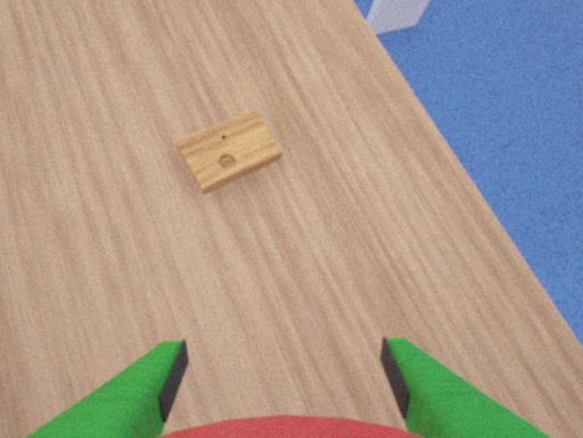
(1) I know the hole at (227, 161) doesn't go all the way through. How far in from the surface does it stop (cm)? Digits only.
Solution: 0.5
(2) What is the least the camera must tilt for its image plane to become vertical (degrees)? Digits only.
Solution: 68
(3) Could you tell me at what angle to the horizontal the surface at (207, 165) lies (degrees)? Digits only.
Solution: 0
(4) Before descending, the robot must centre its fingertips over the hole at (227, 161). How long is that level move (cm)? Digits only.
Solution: 16.0
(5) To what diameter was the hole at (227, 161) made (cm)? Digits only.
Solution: 1.6
